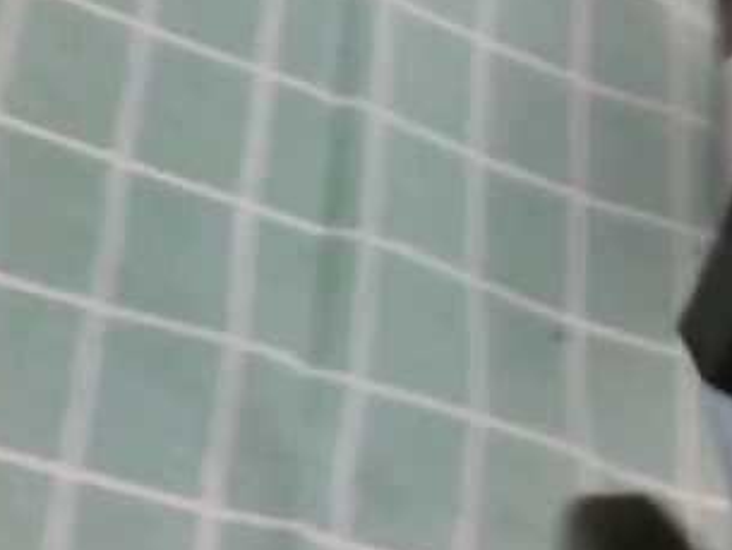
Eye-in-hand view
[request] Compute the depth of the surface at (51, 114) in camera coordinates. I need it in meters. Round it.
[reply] The camera is 0.41 meters from the surface at (51, 114).
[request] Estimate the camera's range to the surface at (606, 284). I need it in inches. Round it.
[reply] Around 19 inches.
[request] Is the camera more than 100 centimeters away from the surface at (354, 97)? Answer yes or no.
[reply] no
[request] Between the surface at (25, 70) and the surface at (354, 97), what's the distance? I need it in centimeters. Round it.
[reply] I'd say 11 centimeters.
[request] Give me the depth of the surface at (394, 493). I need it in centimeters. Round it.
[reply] I'd estimate 41 centimeters.
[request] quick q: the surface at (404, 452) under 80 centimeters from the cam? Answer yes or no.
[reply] yes
